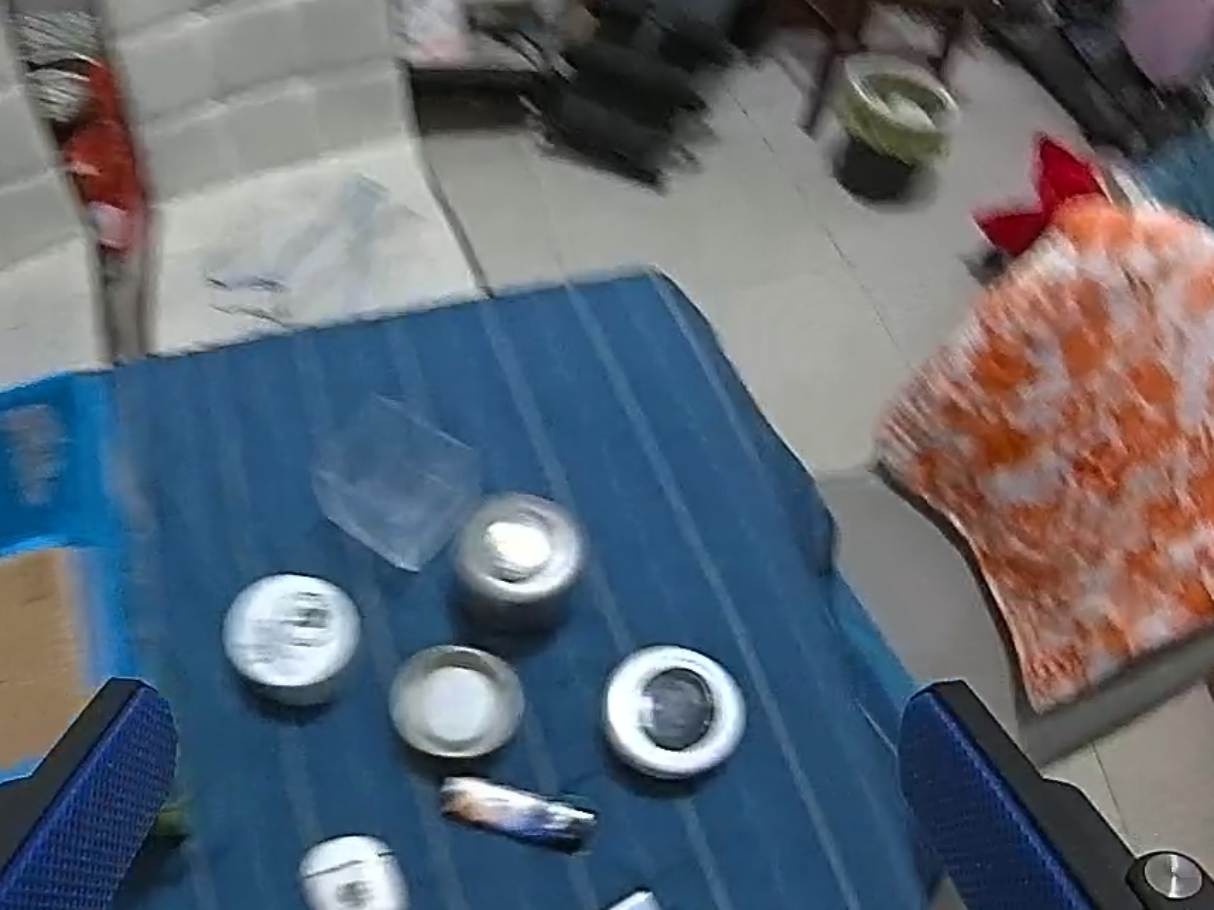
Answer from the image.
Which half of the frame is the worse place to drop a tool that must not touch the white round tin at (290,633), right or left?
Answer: left
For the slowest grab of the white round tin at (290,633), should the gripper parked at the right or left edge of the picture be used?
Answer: right
